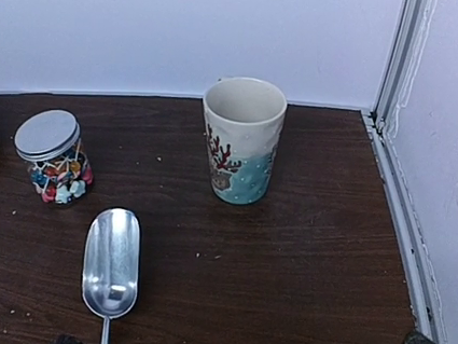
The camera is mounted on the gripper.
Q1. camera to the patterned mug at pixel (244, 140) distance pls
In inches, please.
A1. Depth: 15.0 inches.

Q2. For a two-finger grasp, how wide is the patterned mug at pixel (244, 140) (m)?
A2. Looks like 0.080 metres.

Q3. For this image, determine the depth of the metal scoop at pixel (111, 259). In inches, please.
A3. Depth: 13.7 inches.

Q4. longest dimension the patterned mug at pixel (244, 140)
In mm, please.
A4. Somewhere around 156 millimetres.

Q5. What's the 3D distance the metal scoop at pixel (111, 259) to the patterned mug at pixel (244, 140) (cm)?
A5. Close to 18.4 centimetres.

